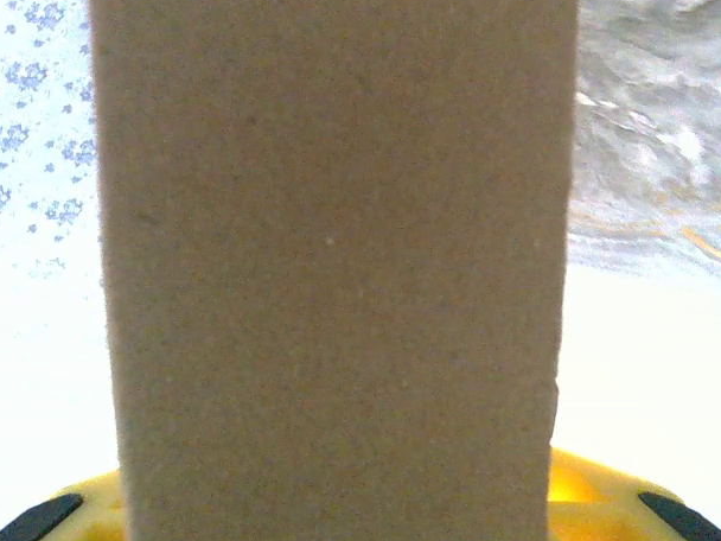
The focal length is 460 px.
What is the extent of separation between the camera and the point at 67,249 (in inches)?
25.35

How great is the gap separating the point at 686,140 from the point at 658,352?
0.087 m

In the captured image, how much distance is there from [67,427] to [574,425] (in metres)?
0.688

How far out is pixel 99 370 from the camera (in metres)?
0.668

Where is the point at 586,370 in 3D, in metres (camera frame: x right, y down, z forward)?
(0.107, 0.047, 0.219)

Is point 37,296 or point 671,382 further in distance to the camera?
point 37,296

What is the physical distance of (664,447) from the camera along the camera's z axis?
20.4cm

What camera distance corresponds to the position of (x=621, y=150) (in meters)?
0.136

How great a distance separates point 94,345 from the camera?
2.176 ft

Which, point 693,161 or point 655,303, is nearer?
point 693,161

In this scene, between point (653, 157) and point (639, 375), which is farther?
point (639, 375)

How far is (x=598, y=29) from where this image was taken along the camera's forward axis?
0.120m

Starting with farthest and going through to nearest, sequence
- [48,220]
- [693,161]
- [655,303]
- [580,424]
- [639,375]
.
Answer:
[48,220]
[580,424]
[639,375]
[655,303]
[693,161]

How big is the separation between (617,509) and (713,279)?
10.2cm

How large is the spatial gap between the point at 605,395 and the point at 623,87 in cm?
15.1

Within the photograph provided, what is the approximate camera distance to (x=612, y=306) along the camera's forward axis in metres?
0.178

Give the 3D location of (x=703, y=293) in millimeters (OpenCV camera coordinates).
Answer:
(105, 7, 141)

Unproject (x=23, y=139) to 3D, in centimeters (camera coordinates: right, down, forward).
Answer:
(-46.0, -17.9, 61.7)

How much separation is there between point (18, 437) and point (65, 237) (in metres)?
0.280

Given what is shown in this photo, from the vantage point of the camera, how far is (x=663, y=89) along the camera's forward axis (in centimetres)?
11.6

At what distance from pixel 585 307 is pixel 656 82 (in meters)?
0.100

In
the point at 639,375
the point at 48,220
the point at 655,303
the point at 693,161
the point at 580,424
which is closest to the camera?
the point at 693,161

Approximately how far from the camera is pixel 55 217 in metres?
0.636
